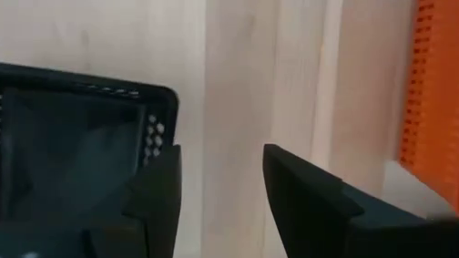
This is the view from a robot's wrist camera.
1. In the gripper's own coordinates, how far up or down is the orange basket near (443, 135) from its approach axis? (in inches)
down 0.8
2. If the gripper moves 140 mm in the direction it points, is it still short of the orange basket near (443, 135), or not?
no
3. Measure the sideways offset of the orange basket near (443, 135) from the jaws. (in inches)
right 5.8
